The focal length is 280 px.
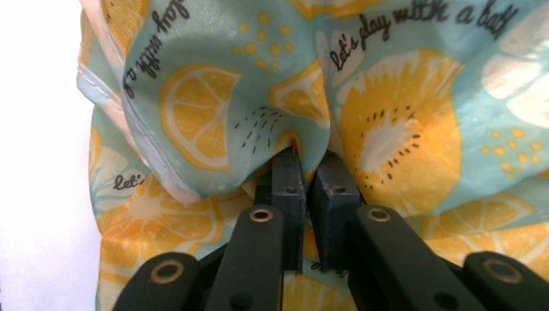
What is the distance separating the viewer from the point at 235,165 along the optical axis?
90 mm

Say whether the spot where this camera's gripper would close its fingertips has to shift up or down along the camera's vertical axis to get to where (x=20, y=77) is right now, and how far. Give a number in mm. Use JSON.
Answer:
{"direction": "up", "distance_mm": 46}

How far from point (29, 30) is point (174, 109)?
130mm

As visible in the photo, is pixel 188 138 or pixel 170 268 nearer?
pixel 170 268

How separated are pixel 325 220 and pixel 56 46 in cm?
16.3

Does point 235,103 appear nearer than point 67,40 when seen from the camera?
Yes

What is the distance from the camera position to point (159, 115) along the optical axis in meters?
0.082

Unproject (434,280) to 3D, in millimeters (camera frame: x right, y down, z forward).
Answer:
(30, 23, 52)

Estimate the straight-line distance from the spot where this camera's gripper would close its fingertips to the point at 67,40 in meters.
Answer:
0.141

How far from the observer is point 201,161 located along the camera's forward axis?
0.088m

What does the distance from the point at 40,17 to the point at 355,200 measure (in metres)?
0.186

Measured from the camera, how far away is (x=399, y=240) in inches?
2.46

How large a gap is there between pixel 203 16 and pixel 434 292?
0.075 metres

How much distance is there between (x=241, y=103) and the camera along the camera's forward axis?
83 millimetres

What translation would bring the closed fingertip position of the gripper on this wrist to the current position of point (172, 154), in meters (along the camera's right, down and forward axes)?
(-0.041, -0.008, -0.027)

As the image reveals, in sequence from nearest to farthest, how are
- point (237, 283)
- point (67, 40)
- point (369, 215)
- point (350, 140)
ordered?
point (237, 283) < point (369, 215) < point (350, 140) < point (67, 40)

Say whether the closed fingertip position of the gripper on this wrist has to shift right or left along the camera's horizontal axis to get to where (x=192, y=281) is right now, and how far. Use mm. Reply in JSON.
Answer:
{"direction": "left", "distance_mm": 26}

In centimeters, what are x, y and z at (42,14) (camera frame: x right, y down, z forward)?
(-12.5, -7.6, 15.0)

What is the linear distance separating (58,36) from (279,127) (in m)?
0.139

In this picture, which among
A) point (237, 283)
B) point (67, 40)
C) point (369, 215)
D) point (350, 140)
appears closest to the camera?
point (237, 283)

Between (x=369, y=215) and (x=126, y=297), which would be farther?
(x=369, y=215)

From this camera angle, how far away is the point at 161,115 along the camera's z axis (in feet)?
0.268

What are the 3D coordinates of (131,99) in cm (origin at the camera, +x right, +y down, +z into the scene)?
(-4.0, -1.6, 7.8)

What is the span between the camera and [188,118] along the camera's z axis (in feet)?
0.275

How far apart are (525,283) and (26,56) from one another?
0.686ft

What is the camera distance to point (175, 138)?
85mm

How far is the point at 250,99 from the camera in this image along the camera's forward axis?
83mm
